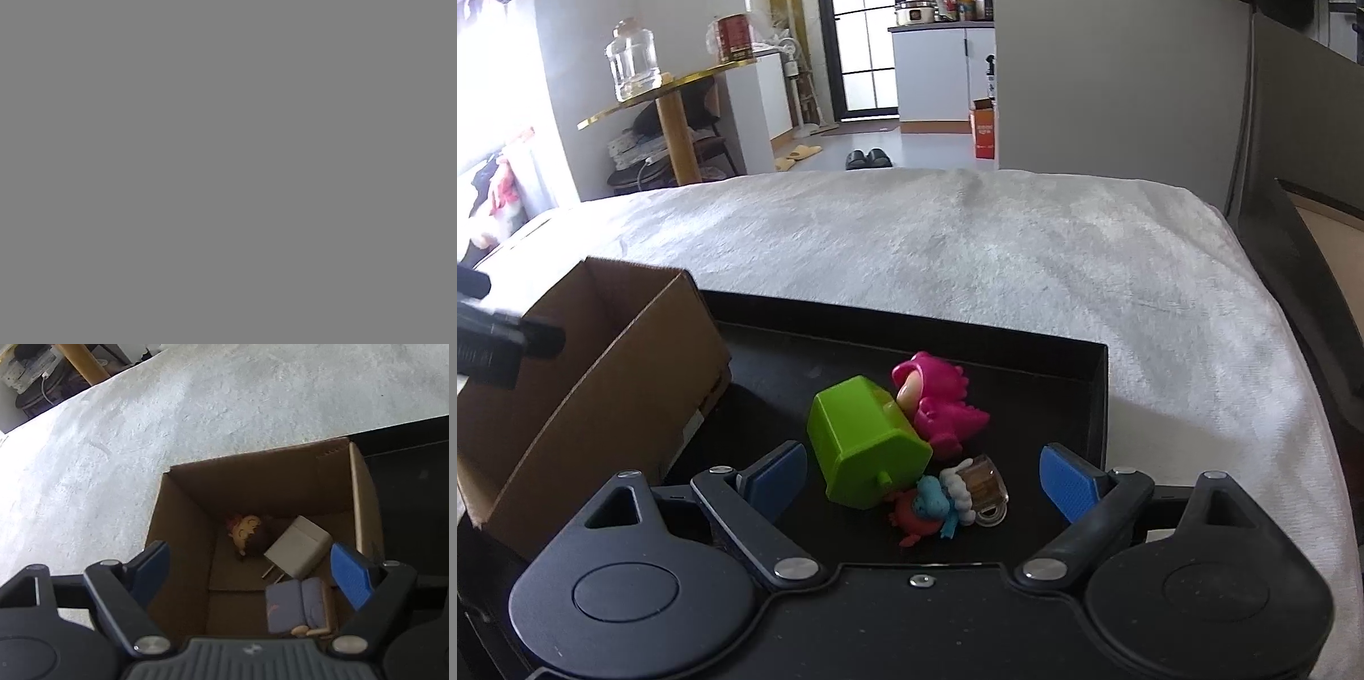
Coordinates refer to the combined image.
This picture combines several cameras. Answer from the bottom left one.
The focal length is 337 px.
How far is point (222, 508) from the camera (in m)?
0.307
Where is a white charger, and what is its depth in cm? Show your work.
Pixel: (299, 547)
Edges: (281, 570), (319, 527)
Size in the image = sqrt((319 - 281)^2 + (570 - 527)^2) = 57 px
Physical size ≈ 4.7 cm
Distance from the camera = focal length * physical size / size in the image = 337 * 4.7 / 57 = 27.8 cm
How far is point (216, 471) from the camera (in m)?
0.264
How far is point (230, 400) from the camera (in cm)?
50.1
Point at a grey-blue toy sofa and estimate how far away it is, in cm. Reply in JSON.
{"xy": [297, 605], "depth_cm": 22.2}
